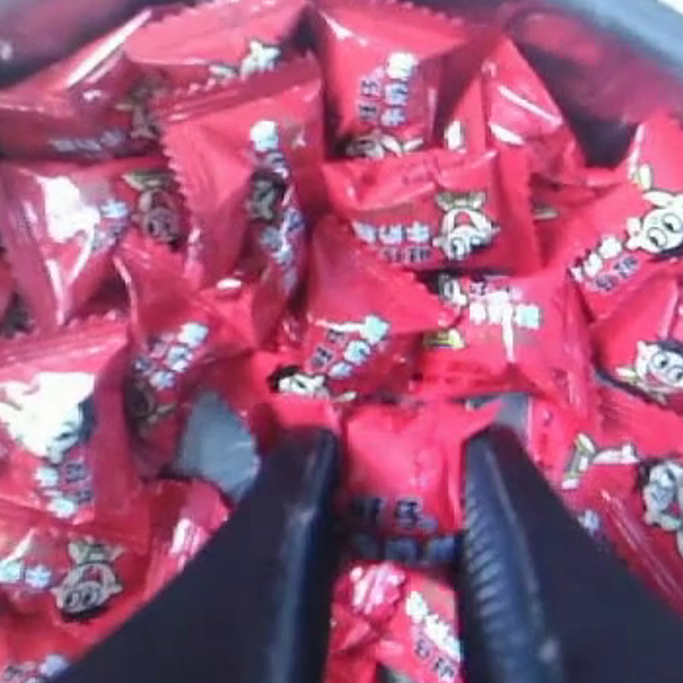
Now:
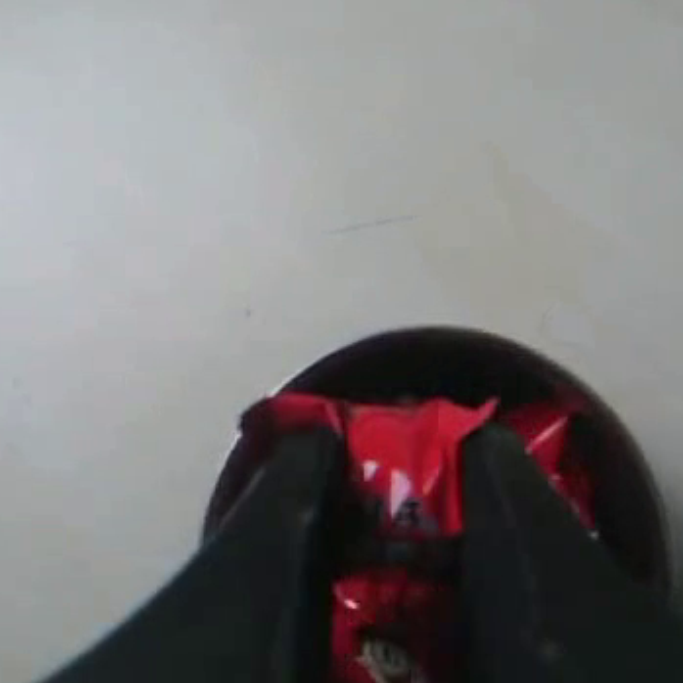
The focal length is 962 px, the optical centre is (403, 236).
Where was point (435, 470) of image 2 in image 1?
moved
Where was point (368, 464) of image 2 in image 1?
moved
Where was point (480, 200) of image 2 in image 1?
out of view
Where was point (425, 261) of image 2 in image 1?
out of view
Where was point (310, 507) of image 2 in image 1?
on the gripper
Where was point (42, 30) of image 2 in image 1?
out of view
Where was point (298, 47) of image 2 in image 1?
out of view
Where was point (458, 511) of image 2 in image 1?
on the gripper
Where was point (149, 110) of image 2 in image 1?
out of view
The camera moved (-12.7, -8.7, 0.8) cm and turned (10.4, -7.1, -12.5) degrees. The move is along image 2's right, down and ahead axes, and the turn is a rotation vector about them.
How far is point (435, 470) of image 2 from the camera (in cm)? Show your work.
Same point in image 1: it moved, so can't triangulate
Depth ≈ 10.9 cm
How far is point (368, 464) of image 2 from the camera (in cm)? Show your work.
Same point in image 1: it moved, so can't triangulate
Depth ≈ 11.0 cm
